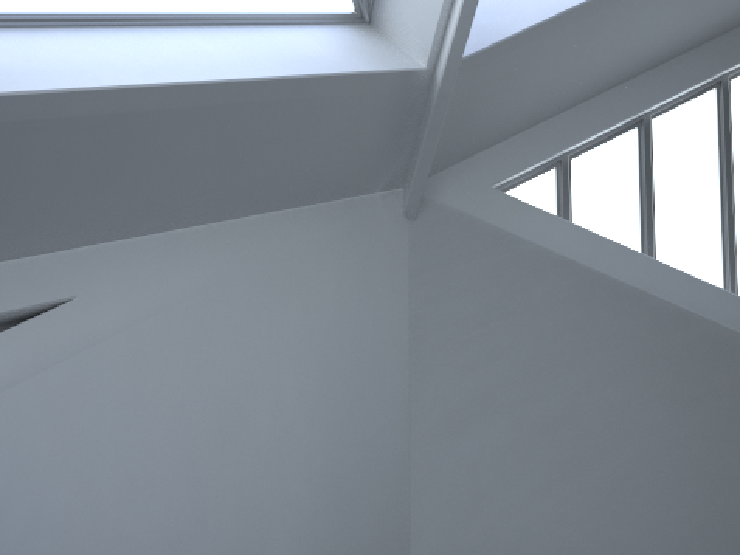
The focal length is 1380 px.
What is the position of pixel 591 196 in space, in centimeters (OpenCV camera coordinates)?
(320, -117, 1999)

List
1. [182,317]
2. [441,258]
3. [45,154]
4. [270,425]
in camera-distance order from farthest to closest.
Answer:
1. [441,258]
2. [270,425]
3. [182,317]
4. [45,154]

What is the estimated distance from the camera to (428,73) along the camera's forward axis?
55.8ft

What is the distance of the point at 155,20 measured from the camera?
556 inches

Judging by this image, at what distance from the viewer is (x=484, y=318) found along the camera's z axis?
18.6 m

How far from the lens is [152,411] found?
14101mm

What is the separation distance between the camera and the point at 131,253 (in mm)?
14338

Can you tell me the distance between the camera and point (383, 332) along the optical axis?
17.8 meters

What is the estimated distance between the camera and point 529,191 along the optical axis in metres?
19.8

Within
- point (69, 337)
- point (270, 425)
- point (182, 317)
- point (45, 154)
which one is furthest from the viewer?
point (270, 425)

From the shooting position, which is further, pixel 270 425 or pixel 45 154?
pixel 270 425

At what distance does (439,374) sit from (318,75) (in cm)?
498

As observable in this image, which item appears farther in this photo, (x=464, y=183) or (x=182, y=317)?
(x=464, y=183)

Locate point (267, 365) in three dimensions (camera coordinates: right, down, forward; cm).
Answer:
(-118, 101, 1576)

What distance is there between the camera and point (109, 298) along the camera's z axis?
13.9 metres

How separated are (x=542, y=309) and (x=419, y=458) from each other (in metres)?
2.70

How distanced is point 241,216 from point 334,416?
9.06 ft

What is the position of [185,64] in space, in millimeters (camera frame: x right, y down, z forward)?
(-1827, -2105, 13712)

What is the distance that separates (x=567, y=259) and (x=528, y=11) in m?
3.48

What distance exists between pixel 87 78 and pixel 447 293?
7343mm

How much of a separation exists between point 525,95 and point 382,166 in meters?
2.35

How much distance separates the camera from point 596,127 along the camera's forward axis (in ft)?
64.1

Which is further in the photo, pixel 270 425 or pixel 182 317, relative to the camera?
pixel 270 425
